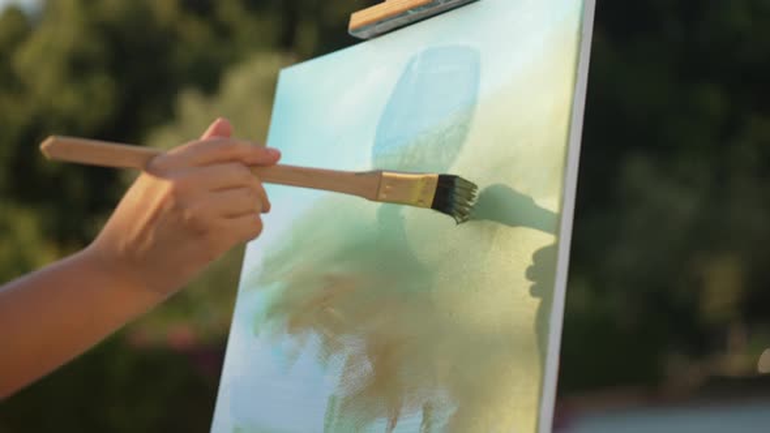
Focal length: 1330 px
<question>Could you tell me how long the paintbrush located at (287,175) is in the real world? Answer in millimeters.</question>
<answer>251 millimeters</answer>
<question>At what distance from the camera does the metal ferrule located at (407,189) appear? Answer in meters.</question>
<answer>0.766 meters</answer>
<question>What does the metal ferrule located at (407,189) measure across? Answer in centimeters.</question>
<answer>1.7 centimeters</answer>
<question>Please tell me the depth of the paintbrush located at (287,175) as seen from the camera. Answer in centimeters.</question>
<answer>73.3 centimeters</answer>
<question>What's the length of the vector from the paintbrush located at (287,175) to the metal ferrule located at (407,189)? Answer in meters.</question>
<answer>0.075 meters</answer>
